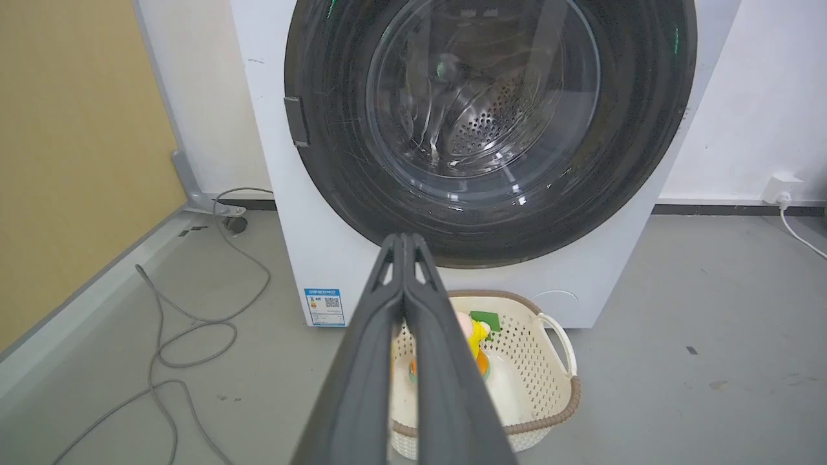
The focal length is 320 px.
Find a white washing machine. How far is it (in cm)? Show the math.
Position in the image: (475, 121)
Endpoints: (267, 163), (672, 163)
Apparent size = 672 - 267 = 405 px
Physical size ≈ 60.5 cm
Distance = focal length × physical size / apparent size = 320 × 60.5 / 405 = 47.8 cm
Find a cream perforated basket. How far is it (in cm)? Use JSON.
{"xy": [546, 382], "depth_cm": 51.0}
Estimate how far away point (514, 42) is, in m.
0.405
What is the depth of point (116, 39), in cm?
74.8
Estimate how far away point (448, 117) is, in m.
0.477
